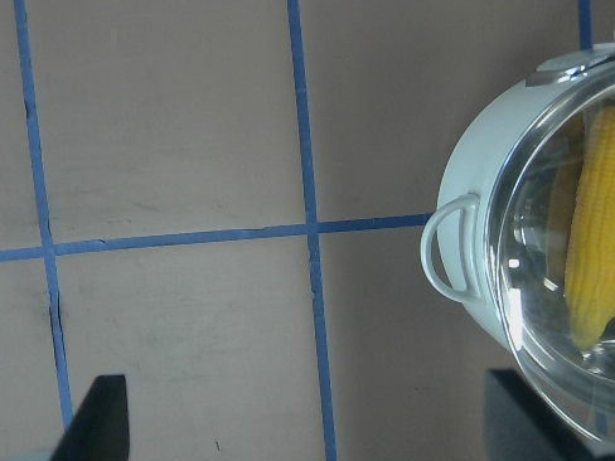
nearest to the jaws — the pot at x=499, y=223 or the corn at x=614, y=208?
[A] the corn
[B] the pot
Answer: B
